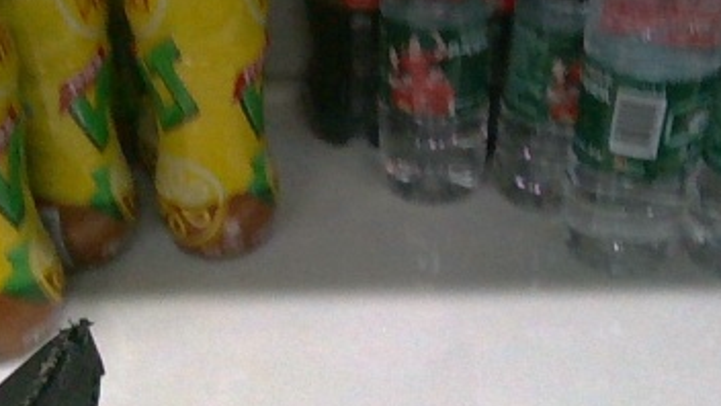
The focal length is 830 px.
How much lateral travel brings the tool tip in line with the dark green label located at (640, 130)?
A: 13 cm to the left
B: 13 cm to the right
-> B
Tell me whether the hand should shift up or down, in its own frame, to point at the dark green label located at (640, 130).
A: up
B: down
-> B
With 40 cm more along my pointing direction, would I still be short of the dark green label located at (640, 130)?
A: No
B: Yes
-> A
